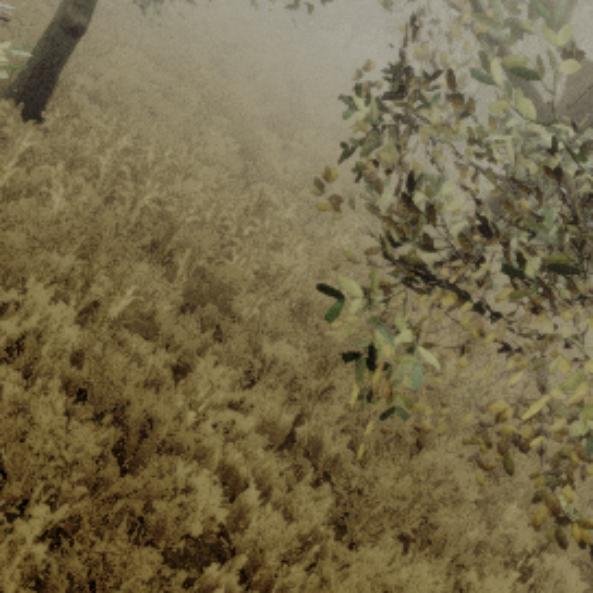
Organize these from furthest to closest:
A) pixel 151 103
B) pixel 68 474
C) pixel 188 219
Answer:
pixel 151 103, pixel 188 219, pixel 68 474

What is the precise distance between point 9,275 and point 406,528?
3542mm

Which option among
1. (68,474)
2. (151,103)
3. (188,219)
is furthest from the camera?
(151,103)

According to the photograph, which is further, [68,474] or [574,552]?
[574,552]

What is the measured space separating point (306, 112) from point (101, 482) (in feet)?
46.2

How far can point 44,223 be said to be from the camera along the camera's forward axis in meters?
5.90

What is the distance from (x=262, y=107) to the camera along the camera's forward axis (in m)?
15.4

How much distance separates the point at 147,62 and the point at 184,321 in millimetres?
8275

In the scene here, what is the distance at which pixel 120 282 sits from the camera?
19.5 feet

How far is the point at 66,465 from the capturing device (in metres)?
4.31

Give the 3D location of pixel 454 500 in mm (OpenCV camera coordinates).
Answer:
(1382, 1753, 6081)

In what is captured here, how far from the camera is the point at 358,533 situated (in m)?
5.15

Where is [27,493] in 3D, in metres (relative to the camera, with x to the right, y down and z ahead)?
(-1.54, 1.13, 4.15)

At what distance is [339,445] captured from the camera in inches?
234

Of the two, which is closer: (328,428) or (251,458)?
(251,458)

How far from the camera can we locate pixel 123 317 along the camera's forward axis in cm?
622

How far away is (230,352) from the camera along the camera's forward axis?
643 cm

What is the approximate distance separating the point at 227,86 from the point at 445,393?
30.3ft

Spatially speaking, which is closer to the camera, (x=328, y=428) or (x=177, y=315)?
(x=328, y=428)

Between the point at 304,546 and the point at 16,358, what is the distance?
245 centimetres

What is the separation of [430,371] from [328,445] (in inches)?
106

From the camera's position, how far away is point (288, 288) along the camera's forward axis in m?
7.78

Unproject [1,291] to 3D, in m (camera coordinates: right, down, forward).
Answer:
(-2.15, -0.05, 5.20)
